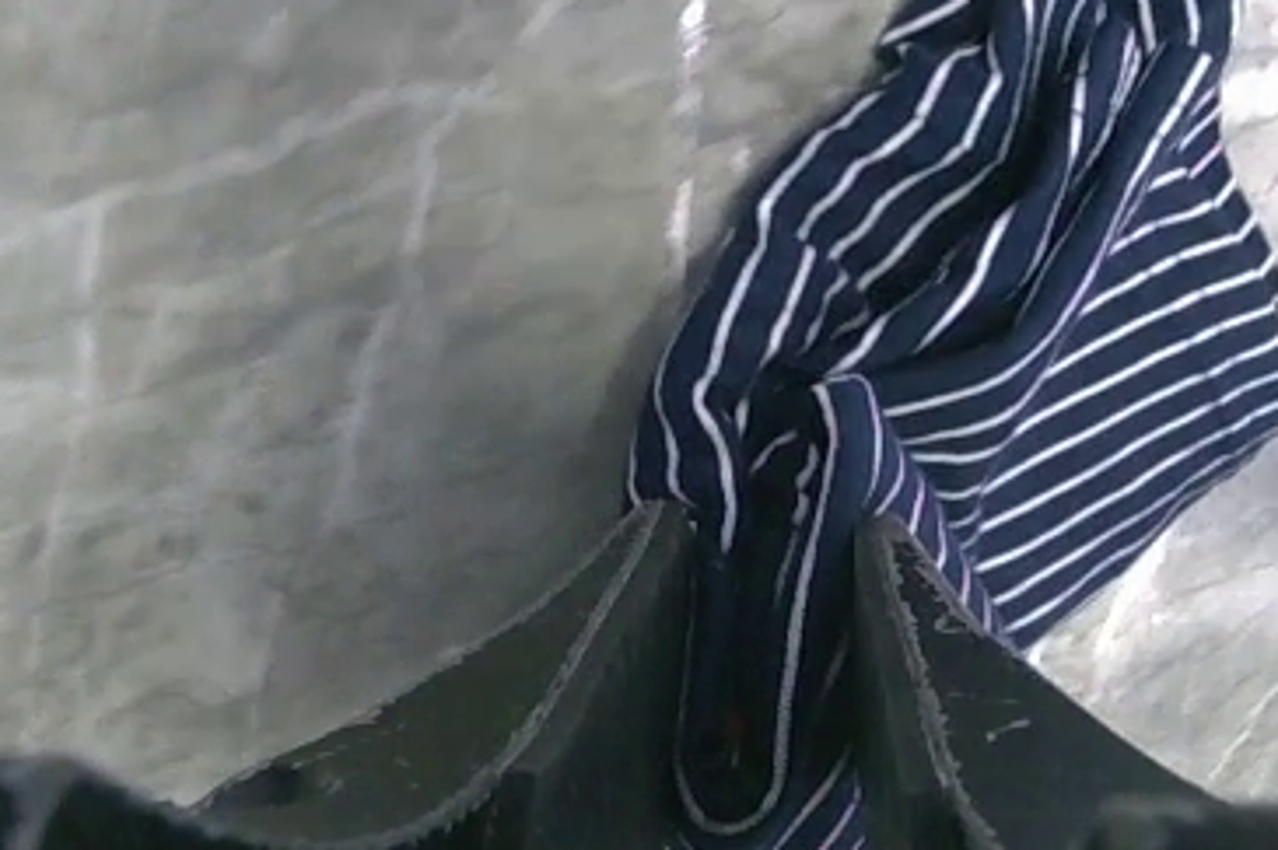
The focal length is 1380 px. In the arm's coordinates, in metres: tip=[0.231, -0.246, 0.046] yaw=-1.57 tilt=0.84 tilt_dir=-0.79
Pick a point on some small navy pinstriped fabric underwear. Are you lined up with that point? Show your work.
Small navy pinstriped fabric underwear: pixel (982, 323)
Spot straight below the gripper: (767, 536)
Offset right in the image ≈ 0.046 m
Offset up in the image ≈ 0.013 m
Image right, in the arm's axes = (cos(yaw), sin(yaw)) = (cos(-1.57), sin(-1.57)) = (0.001, -1.000)
Image up, in the arm's axes = (-sin(yaw), cos(yaw)) = (1.000, 0.001)
Move = offset right × image right + offset up × image up = 0.046 × (0.001, -1.000) + 0.013 × (1.000, 0.001) = (0.013, -0.046) m
New position = tip + move = (0.231, -0.246) + (0.013, -0.046) = (0.244, -0.292) m
Length of the move = √(0.013² + (-0.046)²) = 0.048 m
Lined up (within 0.02 m)? 0.048 ≥ 0.02, so no
